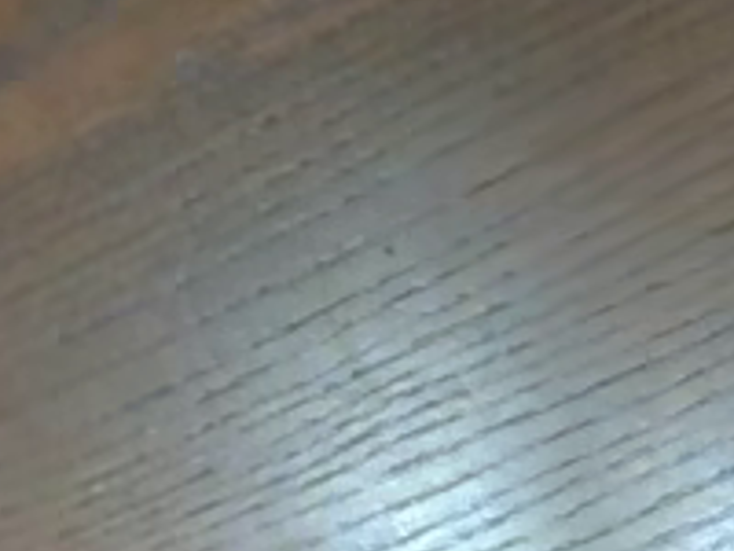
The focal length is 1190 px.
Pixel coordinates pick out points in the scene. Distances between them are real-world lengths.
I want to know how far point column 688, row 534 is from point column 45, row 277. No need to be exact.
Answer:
5in
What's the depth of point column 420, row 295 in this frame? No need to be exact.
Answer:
8in
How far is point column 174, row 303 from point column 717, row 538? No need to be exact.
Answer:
4in
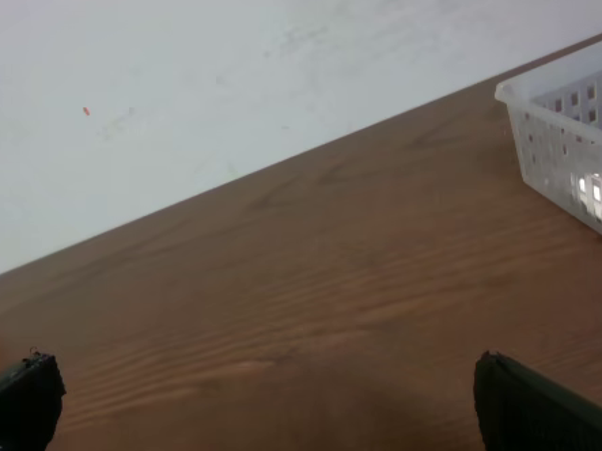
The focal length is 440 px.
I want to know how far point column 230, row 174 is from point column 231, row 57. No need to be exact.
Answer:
6in
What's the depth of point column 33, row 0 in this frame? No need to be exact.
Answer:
19in
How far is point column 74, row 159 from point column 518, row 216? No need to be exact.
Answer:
21in
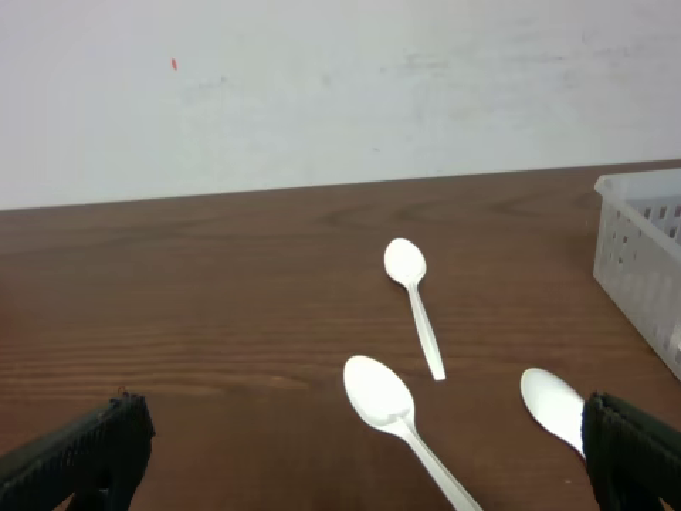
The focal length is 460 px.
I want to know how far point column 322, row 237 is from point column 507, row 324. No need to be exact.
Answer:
9in
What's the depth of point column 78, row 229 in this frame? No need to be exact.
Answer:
23in
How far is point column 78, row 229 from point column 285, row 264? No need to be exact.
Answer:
11in
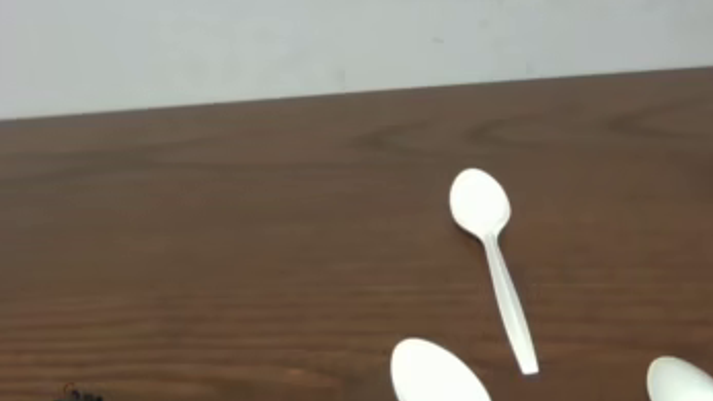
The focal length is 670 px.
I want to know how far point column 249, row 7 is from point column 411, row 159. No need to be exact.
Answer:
8in
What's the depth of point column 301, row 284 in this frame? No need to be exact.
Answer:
15in
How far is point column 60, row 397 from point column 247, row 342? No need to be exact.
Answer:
4in
